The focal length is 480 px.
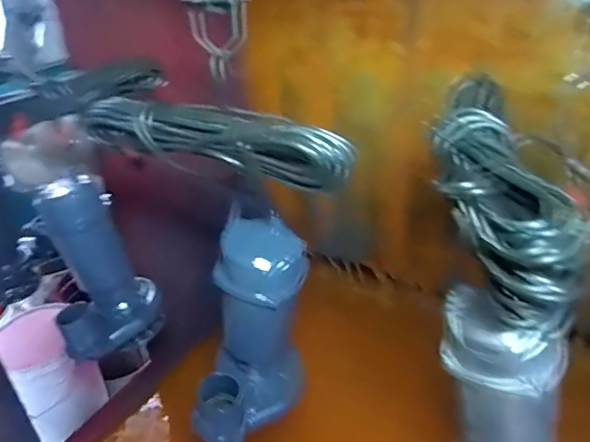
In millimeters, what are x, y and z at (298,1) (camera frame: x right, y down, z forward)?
(8, -597, 1319)

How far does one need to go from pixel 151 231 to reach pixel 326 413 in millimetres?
1147

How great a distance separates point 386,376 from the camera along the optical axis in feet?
6.410

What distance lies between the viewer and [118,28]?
1.282m

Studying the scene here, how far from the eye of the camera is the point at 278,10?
134.1 centimetres

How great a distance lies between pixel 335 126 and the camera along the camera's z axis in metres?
1.426

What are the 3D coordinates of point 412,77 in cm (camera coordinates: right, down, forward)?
(30.6, -37.5, 127.7)

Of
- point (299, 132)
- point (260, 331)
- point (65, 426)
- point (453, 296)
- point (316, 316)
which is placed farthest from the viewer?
point (316, 316)

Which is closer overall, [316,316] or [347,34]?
[347,34]

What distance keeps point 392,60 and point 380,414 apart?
1.364 m

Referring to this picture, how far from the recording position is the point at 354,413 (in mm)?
2053

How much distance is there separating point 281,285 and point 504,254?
450 mm

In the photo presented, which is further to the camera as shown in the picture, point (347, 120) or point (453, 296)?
point (347, 120)

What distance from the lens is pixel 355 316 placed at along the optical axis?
2180 mm

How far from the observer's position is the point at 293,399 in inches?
34.83

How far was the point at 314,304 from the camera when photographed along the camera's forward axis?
2.369 m

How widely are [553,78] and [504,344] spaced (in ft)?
2.678

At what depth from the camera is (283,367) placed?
35.66 inches

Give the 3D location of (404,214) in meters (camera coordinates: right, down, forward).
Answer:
(0.346, -0.020, 1.556)

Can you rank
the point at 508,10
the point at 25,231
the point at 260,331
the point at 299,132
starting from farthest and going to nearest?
the point at 25,231 > the point at 508,10 > the point at 260,331 > the point at 299,132

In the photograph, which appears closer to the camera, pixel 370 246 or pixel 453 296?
pixel 453 296

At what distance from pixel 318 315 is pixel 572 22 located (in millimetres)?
1629

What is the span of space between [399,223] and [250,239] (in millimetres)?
908
